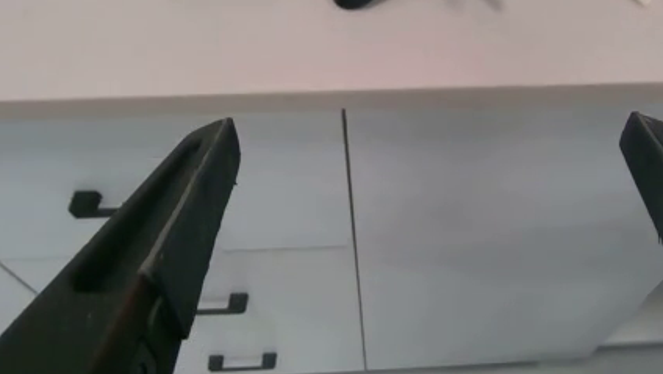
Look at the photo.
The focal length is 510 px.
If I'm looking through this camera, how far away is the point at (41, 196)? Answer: Close to 475mm.
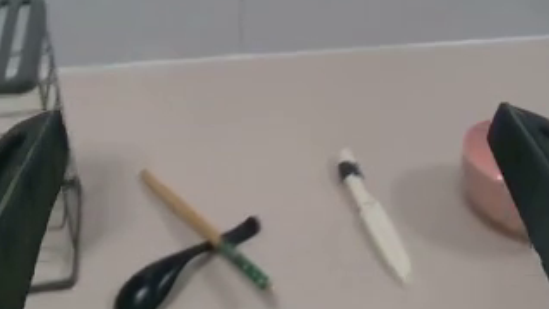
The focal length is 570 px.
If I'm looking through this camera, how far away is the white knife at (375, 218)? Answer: Close to 572mm.
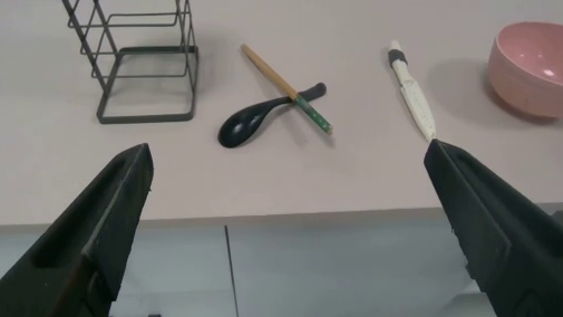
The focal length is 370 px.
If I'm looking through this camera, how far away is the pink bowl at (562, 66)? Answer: Close to 511mm.
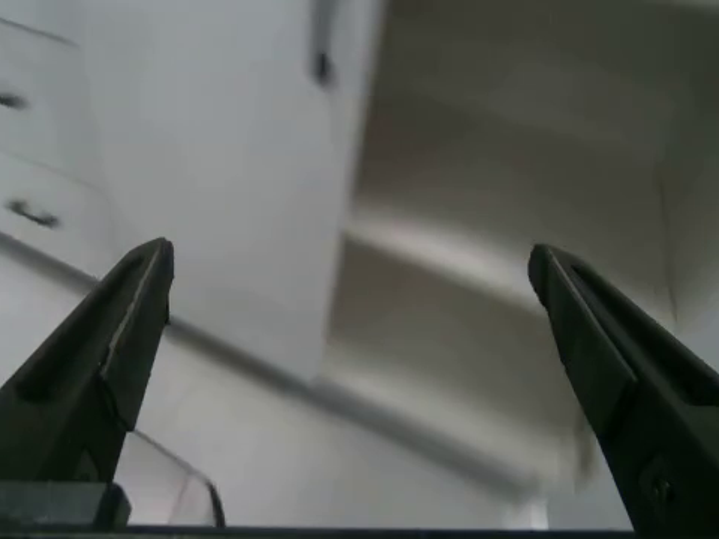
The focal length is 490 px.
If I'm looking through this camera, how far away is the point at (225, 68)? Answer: Close to 531mm.
